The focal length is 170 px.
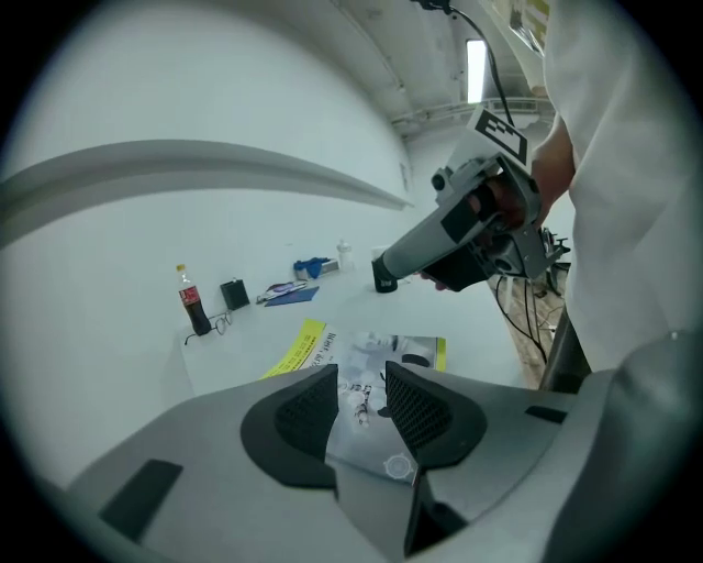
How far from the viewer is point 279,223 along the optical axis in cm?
92.7

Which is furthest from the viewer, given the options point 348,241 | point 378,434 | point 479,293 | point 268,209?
point 348,241

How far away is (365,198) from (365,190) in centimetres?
9.3

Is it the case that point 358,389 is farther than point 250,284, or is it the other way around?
point 250,284

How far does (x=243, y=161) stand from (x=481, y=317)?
3.909ft

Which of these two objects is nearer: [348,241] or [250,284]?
[250,284]

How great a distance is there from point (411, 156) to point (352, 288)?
12.798ft

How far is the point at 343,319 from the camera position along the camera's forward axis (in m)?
0.439

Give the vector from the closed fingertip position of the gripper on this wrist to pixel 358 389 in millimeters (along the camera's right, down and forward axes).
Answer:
(-5, 94, 94)

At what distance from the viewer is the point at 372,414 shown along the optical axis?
0.544 ft

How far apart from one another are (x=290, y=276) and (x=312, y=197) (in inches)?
24.46

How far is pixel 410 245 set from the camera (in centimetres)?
10.8

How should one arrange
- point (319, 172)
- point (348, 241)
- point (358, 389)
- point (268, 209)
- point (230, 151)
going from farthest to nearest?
1. point (348, 241)
2. point (319, 172)
3. point (268, 209)
4. point (230, 151)
5. point (358, 389)

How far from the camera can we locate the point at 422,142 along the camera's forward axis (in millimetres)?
2851

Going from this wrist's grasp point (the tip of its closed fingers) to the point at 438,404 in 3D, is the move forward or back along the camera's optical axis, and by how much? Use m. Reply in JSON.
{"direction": "back", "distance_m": 0.054}

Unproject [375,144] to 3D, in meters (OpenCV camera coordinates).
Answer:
(0.230, -1.729, 1.740)

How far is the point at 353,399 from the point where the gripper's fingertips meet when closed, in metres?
0.127

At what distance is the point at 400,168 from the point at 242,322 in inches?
125.28

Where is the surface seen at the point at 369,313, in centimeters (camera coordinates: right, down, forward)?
(3.5, 8.7, 44.5)

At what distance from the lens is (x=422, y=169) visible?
3.089 m

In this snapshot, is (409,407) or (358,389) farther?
(358,389)

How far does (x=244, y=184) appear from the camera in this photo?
2.358ft

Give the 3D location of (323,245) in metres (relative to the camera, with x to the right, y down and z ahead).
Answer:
(-0.256, -0.280, 1.252)

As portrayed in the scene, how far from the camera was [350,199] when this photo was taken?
1.569 m

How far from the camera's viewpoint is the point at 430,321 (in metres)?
0.355

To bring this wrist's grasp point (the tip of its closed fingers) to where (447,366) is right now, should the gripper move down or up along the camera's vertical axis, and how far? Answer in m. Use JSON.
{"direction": "down", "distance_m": 0.077}

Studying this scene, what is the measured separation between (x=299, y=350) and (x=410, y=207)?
3.733 metres
